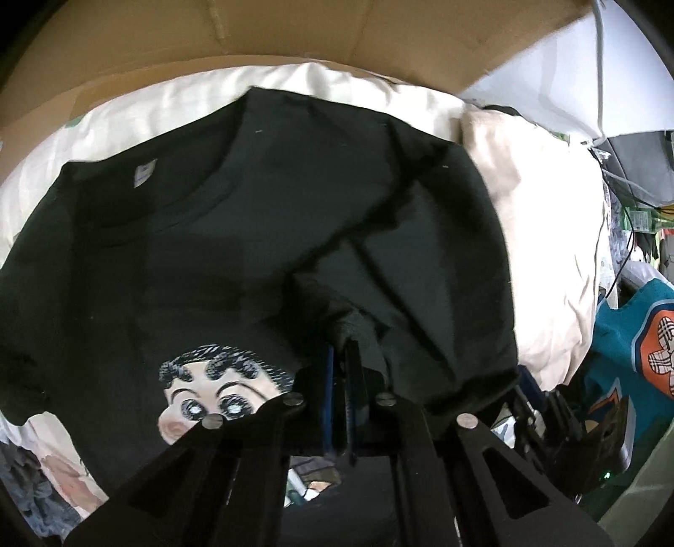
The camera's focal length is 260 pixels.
depth from camera for point column 513, row 132
(Unit: inches) Leave out the unit.

5.8

What is the distance between the camera and point column 371, row 396, in inches? Leave out the unit.

3.1

Camera-to-point column 480, row 334 range, in inches? Leave out the unit.

7.1

What depth would a depth sensor at the camera report for point column 471, row 480, in inches? Leave out the unit.

1.6

